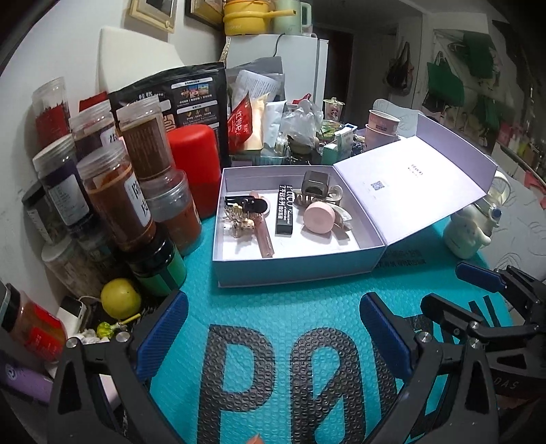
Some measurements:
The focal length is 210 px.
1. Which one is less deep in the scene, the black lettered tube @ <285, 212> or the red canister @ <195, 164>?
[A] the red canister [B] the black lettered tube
A
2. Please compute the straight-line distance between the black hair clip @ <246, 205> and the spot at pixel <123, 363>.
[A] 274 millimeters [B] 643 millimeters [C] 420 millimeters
A
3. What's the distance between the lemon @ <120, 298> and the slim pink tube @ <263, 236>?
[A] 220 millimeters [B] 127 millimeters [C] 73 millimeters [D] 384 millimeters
A
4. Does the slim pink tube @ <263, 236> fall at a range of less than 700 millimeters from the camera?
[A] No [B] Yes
B
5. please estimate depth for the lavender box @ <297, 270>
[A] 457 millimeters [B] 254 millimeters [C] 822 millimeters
B
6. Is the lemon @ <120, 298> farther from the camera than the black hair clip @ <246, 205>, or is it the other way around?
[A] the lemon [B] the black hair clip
B
